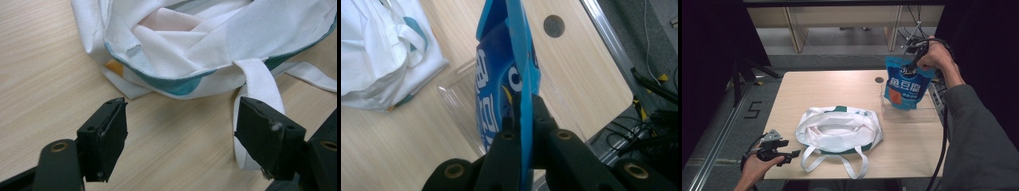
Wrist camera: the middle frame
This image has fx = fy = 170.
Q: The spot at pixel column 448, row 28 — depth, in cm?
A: 33.2 centimetres
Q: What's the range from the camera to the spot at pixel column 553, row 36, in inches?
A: 14.6 inches
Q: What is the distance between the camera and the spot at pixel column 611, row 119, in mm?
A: 393 millimetres
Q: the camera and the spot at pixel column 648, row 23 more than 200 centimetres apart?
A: nope
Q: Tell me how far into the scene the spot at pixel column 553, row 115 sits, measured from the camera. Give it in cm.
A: 37.0 centimetres
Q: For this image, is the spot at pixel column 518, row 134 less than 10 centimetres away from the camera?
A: yep
